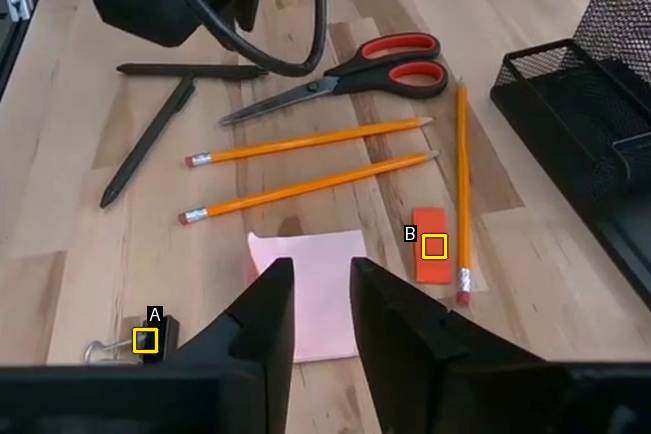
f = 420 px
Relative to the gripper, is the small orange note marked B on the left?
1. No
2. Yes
1
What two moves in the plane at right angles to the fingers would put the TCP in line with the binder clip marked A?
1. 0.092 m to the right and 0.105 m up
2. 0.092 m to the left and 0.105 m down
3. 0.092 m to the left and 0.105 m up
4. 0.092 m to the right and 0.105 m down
2
